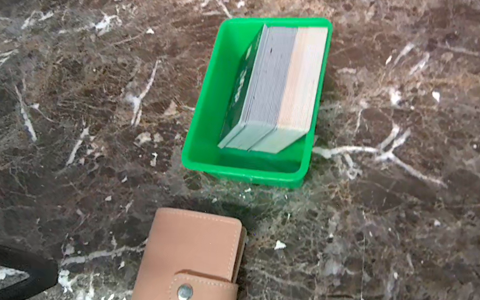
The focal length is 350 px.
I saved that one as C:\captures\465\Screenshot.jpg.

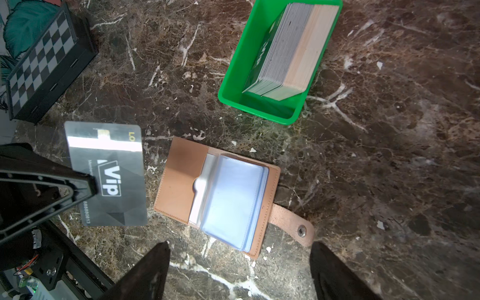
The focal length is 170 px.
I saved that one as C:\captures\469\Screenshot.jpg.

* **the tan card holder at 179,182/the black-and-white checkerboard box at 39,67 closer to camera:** The tan card holder
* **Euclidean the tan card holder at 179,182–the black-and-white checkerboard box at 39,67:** 43 cm
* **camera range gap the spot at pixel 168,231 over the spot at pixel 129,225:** 9 cm
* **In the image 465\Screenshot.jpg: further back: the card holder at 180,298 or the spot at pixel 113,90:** The spot at pixel 113,90
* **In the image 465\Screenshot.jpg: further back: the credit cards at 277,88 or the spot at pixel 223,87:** The spot at pixel 223,87
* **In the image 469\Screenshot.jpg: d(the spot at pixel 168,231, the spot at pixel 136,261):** 8 cm
